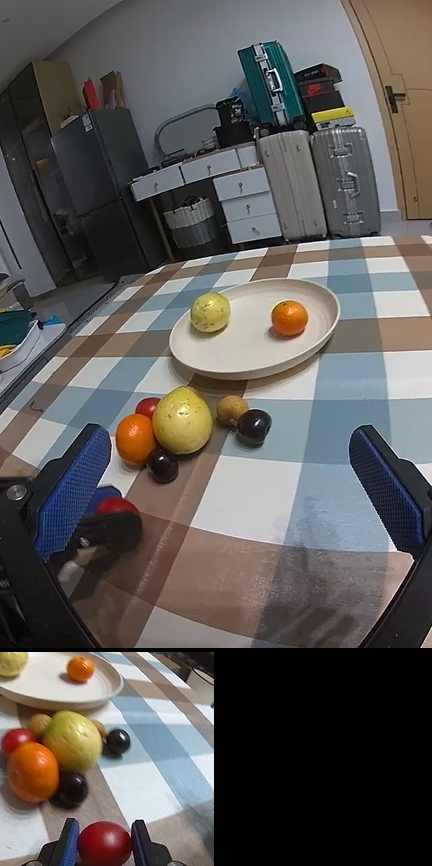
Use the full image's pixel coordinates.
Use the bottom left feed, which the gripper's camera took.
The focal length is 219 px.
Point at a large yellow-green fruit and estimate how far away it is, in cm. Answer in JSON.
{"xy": [73, 745], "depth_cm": 15.9}
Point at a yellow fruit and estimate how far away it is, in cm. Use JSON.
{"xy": [10, 659], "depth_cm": 23.2}
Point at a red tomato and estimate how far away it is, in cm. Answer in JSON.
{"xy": [105, 844], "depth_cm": 11.1}
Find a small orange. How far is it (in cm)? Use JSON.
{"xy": [80, 669], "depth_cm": 28.0}
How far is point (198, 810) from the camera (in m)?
0.212
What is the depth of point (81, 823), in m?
0.164
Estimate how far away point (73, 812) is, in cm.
16.8
